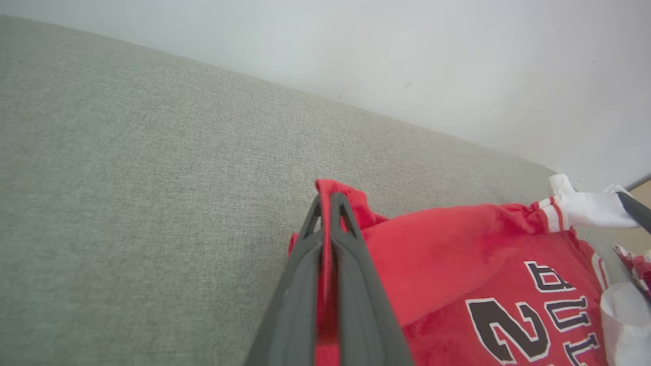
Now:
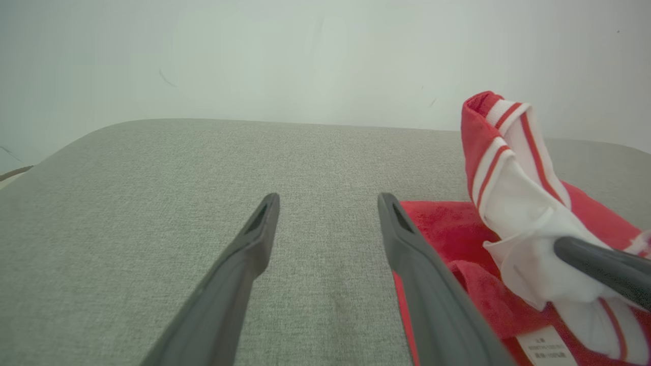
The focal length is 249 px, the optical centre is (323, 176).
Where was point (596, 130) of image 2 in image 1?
[529, 148]
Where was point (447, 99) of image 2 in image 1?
[423, 86]
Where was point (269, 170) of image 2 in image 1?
[202, 178]
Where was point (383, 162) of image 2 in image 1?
[366, 181]
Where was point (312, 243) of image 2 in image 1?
hidden
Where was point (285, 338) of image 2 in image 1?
out of view
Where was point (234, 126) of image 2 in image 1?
[146, 65]
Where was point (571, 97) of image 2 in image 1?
[525, 115]
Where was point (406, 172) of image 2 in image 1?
[393, 201]
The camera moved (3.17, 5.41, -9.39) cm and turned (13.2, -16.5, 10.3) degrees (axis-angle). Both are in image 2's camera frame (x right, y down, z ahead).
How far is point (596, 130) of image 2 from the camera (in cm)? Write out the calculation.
Same point in image 1: (529, 148)
Lens distortion: too large to triangulate
Estimated depth ~ 57.2 cm
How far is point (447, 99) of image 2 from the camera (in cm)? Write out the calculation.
Same point in image 1: (423, 86)
Lens distortion: small
With the camera's turn undone = (423, 86) rotated by (-13.2, 16.5, -10.3) degrees = (493, 113)
Disparity in x = 493 - 447 = 46 px
Pixels from centre = 493 - 323 = 170 px
Depth = (focal length * move right - pixels from centre * move ahead) / disparity = (249 * 3.17 - 170 * (-9.39)) / 46 = (789.33 - (-1596.3)) / 46 = 2385.63 / 46 = 51.9 cm
